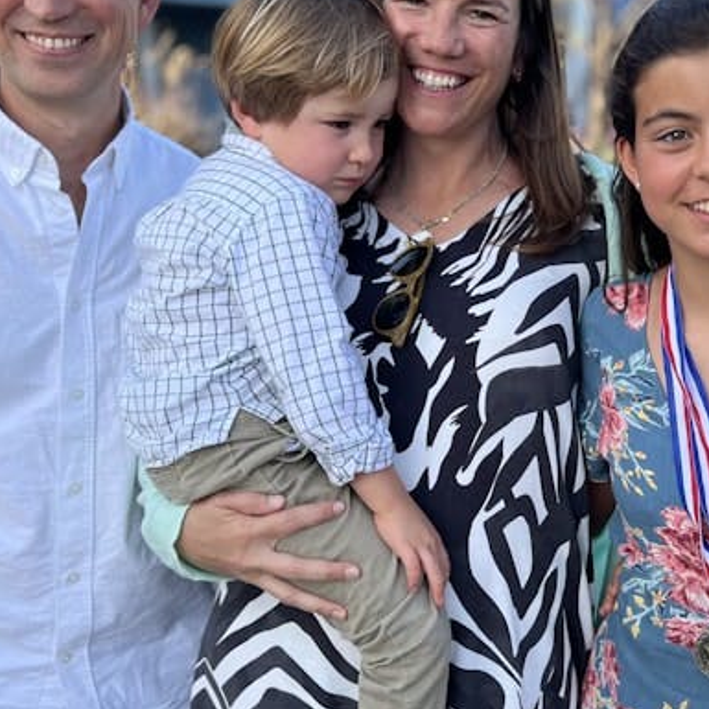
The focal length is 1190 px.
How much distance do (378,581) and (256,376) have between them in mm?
356

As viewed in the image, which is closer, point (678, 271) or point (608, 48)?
point (678, 271)

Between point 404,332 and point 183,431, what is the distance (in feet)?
1.20

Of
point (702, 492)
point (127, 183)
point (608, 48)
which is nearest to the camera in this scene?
point (702, 492)

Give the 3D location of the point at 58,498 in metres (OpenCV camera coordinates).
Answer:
(-0.47, 0.23, 1.95)

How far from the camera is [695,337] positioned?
175 centimetres

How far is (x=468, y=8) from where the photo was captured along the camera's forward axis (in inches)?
74.4

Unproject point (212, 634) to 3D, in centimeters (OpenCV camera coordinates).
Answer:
(-22, 45, 192)

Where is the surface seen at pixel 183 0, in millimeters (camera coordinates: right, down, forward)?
(-2832, -5899, 20485)

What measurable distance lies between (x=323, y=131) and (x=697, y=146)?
1.87 feet

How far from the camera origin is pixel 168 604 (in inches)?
81.6

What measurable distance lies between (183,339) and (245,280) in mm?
134

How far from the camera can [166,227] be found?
71.2 inches

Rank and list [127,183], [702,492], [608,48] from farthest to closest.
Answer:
[608,48] > [127,183] > [702,492]

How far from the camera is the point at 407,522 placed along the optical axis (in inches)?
68.4

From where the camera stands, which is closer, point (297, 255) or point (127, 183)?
point (297, 255)

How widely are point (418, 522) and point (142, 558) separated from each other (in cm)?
52

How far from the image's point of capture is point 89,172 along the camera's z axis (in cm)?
202

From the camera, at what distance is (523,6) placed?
1.97m

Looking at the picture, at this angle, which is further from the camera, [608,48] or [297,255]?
[608,48]

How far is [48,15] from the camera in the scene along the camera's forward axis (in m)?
1.89

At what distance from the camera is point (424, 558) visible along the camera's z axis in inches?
68.1

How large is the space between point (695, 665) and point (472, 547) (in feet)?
1.20
